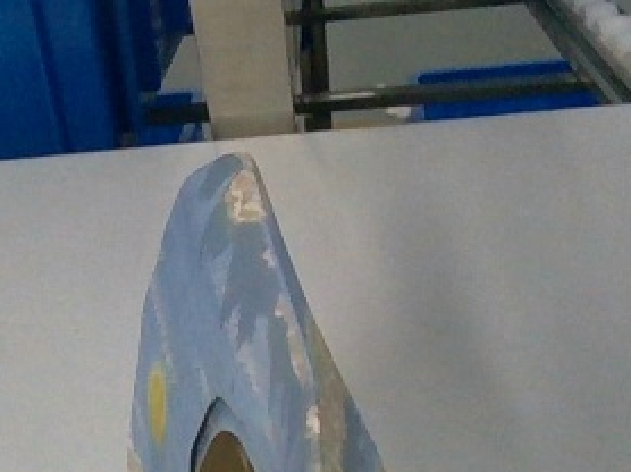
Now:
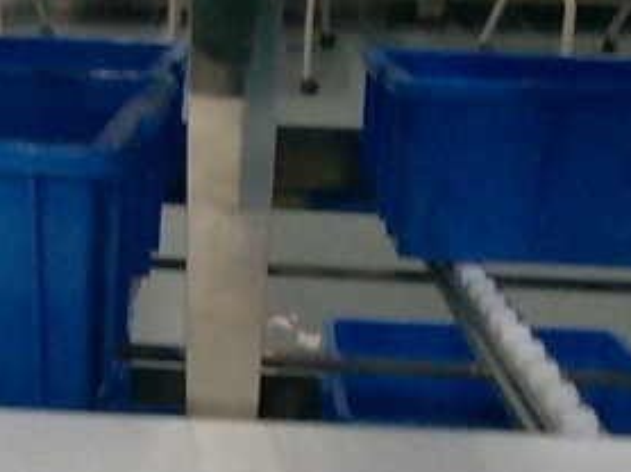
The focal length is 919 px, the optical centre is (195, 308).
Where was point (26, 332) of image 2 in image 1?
[33, 78]
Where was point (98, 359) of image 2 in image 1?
[121, 102]
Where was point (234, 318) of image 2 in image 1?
[248, 6]
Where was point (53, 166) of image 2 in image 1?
out of view
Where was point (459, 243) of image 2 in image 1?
out of view
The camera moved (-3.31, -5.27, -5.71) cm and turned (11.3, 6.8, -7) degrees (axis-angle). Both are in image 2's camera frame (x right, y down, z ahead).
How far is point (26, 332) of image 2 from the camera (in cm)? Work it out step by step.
Match in image 1: (33, 78)
Lens distortion: small
Without the rotation = (33, 78) rotated by (-11.3, -6.8, 7) degrees = (-57, 236)
Parallax in y = 236 - 332 = -96 px
Pixels from centre = 236 - 308 = -72 px
Depth = (focal length * move down - pixels from centre * move ahead) / parallax = (919 * (-5.27) - (-72) * (-5.71)) / (-96) = (-4843.13 - 411.12) / (-96) = -5254.25 / (-96) = 54.7 cm
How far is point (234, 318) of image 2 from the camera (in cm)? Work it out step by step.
Match in image 1: (248, 6)
Lens distortion: small
Without the rotation = (248, 6) rotated by (-11.3, -6.8, 7) degrees = (163, 199)
Parallax in y = 199 - 318 = -119 px
Pixels from centre = 199 - 308 = -109 px
Depth = (focal length * move down - pixels from centre * move ahead) / parallax = (919 * (-5.27) - (-109) * (-5.71)) / (-119) = (-4843.13 - 622.39) / (-119) = -5465.52 / (-119) = 45.9 cm
